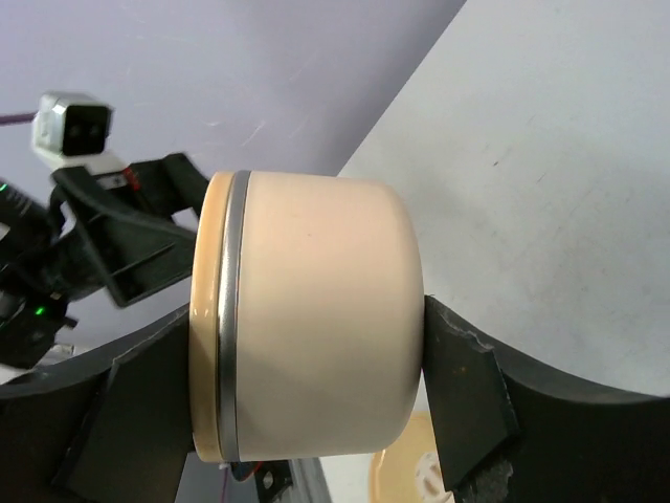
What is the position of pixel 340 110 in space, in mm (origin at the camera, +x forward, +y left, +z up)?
(693, -9, 249)

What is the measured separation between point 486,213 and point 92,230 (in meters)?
0.372

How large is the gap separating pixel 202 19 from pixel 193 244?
0.434m

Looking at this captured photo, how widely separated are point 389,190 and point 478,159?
1.209 ft

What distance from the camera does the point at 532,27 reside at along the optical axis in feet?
1.573

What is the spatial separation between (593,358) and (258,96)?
0.561m

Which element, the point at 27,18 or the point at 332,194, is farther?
the point at 27,18

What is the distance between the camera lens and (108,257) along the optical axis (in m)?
0.277

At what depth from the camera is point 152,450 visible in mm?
94

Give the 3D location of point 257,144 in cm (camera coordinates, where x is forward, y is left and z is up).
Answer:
(68.5, 13.1, 19.0)

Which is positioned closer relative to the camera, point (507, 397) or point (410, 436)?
point (507, 397)

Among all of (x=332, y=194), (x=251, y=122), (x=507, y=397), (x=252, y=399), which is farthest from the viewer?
(x=251, y=122)

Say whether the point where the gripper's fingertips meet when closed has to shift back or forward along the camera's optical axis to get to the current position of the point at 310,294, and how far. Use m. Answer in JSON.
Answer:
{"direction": "back", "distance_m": 0.029}

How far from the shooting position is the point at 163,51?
22.16 inches

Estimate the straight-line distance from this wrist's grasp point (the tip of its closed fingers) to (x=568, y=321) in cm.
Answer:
28.7

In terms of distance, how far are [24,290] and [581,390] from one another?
1.338 ft

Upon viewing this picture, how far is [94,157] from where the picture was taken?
324 millimetres

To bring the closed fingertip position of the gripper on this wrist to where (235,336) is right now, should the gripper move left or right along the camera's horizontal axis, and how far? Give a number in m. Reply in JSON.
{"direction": "left", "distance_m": 0.022}

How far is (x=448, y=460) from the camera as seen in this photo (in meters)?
0.108

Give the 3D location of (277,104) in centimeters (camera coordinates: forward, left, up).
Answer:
(65.4, 9.2, 24.5)

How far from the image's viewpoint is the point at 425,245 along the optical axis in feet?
1.640

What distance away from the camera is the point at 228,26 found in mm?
569

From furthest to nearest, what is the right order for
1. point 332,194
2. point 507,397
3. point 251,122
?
point 251,122, point 332,194, point 507,397

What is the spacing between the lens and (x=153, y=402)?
0.308 feet

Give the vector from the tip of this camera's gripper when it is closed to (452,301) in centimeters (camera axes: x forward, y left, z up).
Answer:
(29.4, -13.3, -3.0)

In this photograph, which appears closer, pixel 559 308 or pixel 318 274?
pixel 318 274

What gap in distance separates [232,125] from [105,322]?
1.516 feet
